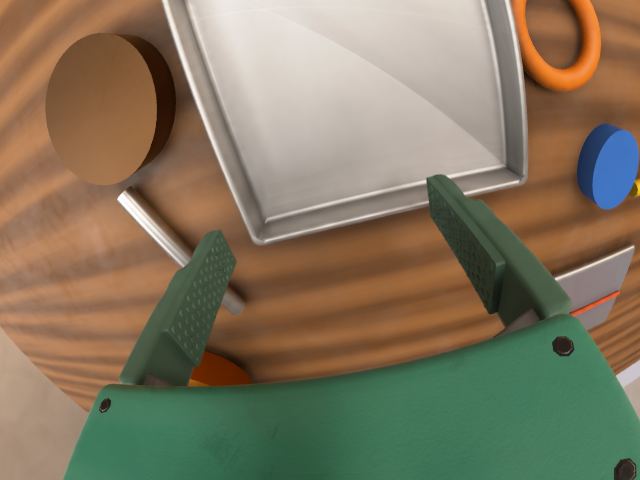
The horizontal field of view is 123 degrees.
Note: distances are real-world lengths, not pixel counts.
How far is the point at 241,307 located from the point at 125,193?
0.412 feet

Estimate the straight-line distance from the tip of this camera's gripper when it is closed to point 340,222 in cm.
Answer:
2.8

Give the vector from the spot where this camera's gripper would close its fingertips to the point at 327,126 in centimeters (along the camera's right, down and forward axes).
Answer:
(0.2, -5.7, 1.8)

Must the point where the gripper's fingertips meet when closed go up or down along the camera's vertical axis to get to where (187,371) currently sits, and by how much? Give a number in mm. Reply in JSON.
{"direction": "down", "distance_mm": 58}

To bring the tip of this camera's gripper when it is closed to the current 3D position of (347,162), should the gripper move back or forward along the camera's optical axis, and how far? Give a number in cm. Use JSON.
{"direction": "forward", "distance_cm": 2.9}

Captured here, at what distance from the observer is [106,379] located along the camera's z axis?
0.35 m

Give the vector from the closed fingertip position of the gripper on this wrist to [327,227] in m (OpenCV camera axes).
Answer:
(0.002, 0.001, 0.028)

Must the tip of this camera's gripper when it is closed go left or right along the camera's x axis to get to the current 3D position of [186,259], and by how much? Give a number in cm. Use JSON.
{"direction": "left", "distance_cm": 10.1}

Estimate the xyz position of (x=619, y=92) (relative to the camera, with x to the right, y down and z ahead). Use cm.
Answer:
(24.7, -12.2, 13.3)

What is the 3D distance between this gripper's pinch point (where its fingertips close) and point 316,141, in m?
0.05

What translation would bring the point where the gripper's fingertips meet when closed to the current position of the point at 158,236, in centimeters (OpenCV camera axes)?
(-11.8, 0.6, 4.7)

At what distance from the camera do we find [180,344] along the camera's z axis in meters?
0.09

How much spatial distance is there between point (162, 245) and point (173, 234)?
1.2 cm

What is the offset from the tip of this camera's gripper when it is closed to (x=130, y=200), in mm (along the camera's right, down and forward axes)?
(-136, -19, 33)

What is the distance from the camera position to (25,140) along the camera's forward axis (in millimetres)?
160

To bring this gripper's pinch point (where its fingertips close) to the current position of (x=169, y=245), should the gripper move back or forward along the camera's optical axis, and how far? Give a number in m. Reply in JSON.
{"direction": "forward", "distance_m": 0.052}

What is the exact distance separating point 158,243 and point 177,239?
0.049ft

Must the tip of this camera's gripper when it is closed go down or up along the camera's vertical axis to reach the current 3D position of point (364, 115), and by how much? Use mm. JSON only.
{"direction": "up", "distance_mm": 63}

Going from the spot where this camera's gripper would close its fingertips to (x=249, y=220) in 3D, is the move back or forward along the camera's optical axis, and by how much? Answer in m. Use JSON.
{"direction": "forward", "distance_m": 0.026}

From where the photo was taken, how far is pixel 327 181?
182 mm
